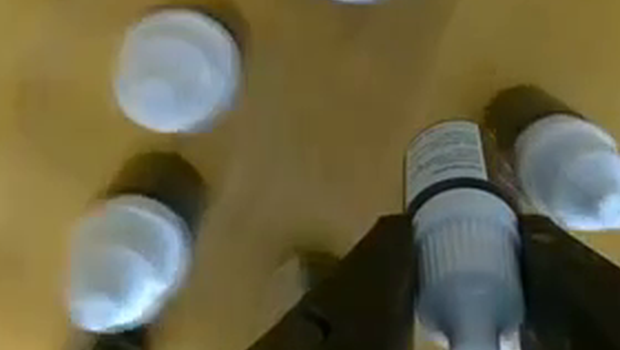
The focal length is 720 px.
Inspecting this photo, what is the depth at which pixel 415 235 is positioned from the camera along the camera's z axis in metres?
0.099

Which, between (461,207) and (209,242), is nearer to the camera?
(461,207)

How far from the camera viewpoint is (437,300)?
0.314ft

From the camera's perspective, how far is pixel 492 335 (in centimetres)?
9.3

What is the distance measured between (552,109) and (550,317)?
7.5 cm

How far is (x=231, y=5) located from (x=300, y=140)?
0.031m

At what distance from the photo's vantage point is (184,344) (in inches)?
6.58

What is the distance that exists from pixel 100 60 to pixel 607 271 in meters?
0.104

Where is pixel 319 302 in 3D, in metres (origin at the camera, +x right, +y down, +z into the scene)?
(0.001, 0.013, 0.077)

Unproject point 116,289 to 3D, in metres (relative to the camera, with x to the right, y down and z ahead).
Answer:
(-0.028, 0.017, 0.112)

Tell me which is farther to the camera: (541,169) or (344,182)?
(344,182)

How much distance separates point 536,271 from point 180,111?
54 millimetres

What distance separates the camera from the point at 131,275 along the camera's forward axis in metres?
0.112

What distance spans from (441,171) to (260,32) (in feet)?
0.170

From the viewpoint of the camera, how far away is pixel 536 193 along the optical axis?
4.73 inches

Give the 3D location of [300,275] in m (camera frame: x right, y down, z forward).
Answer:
(-0.001, 0.021, 0.155)

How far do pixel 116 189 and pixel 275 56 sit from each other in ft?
0.133

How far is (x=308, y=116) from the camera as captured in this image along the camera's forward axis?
151mm

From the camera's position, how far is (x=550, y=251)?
88mm

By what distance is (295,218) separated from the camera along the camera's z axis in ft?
0.518
